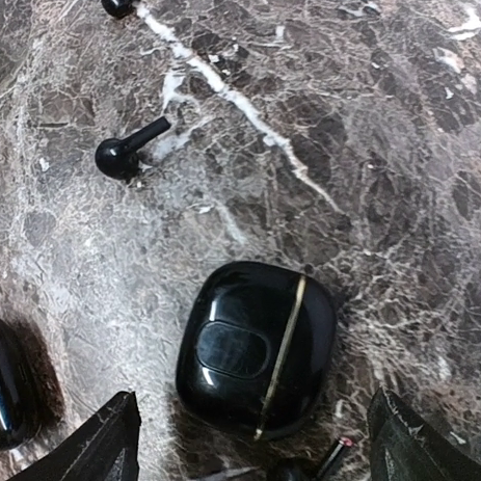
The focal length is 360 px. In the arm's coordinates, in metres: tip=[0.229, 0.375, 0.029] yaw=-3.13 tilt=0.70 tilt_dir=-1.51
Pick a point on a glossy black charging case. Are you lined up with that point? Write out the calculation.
Glossy black charging case: pixel (261, 327)
Spot straight below the gripper: (254, 413)
Gap right in the image ≈ 0.002 m
Gap up in the image ≈ 0.026 m
Image right, in the arm's axes = (cos(yaw), sin(yaw)) = (cos(-3.13), sin(-3.13)) = (-1.000, -0.012)
Image up, in the arm's axes = (-sin(yaw), cos(yaw)) = (0.012, -1.000)
Move = gap right × image right + gap up × image up = 0.002 × (-1.000, -0.012) + 0.026 × (0.012, -1.000) = (-0.002, -0.026) m
Target = tip + move = (0.229, 0.375) + (-0.002, -0.026) = (0.227, 0.349) m
Length of the move = √((-0.002)² + (-0.026)²) = 0.026 m
Lined up (within 0.02 m)? 0.026 ≥ 0.02, so no
